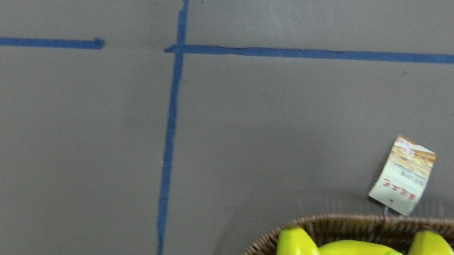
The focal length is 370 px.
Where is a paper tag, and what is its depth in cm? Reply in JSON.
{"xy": [400, 187], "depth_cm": 36.3}
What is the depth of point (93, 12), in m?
0.427
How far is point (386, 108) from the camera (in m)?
0.386
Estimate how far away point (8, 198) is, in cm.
40.1
